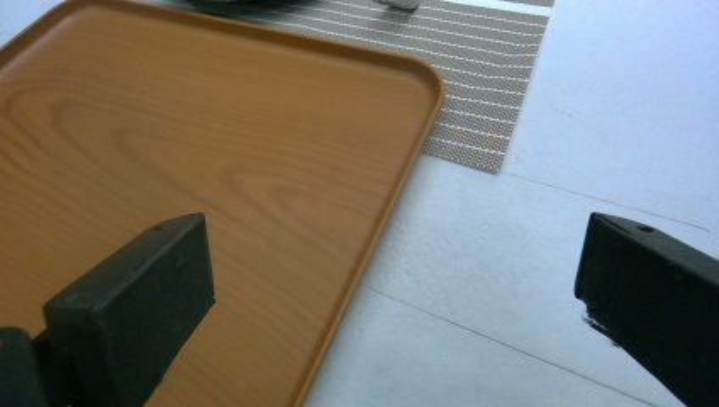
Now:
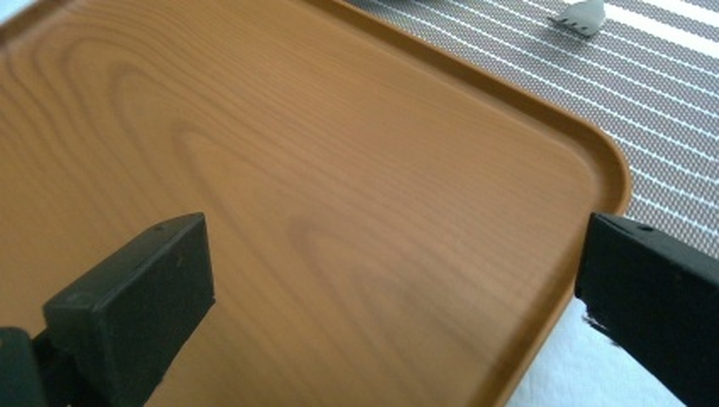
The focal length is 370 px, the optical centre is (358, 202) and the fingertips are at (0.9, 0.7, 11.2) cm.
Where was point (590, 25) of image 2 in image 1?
[410, 3]
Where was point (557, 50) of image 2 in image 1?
[392, 23]
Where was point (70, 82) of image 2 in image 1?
[16, 124]
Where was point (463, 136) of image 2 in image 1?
[338, 88]
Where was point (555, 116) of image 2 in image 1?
[393, 59]
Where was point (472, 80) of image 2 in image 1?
[338, 53]
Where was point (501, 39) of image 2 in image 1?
[353, 25]
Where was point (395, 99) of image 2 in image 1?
[285, 77]
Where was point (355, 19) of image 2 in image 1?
[245, 32]
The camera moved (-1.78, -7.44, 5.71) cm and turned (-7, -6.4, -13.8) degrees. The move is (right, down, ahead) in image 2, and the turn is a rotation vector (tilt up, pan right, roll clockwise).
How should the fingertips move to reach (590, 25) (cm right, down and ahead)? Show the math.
Same point in image 1: (410, 3)
Lens distortion: small
Without the rotation = (410, 3) rotated by (7, 6.4, 13.8) degrees = (516, -41)
Shift in x = 516 - 590 = -74 px
Pixels from centre = 516 - 358 = 158 px
Depth = (focal length * move right - pixels from centre * move ahead) / shift = (370 * (-1.78) - 158 * 5.71) / (-74) = (-658.6 - 902.18) / (-74) = -1560.78 / (-74) = 21.1 cm
Right of the camera: about 13.4 cm
Down from the camera: about -10.2 cm
From the fingertips = (right, down, depth) - fingertips = (13.4, -10.2, 21.1) - (0.9, 0.7, 11.2) = (12.5, -10.9, 9.9) cm
Between the fingers? no
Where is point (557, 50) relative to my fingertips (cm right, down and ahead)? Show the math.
Same point in image 1: (392, 23)
Lens distortion: small
Without the rotation = (392, 23) rotated by (7, 6.4, 13.8) degrees = (490, -21)
Shift in y = -21 - 50 = -71 px
Pixels from centre = -21 - 202 = -223 px
Depth = (focal length * move down - pixels from centre * move ahead) / shift = (370 * (-7.44) - (-223) * 5.71) / (-71) = (-2752.8 - (-1273.33)) / (-71) = -1479.47 / (-71) = 20.8 cm
Right of the camera: about 11.3 cm
Down from the camera: about -8.7 cm
From the fingertips = (right, down, depth) - fingertips = (11.3, -8.7, 20.8) - (0.9, 0.7, 11.2) = (10.4, -9.4, 9.6) cm
Between the fingers? no
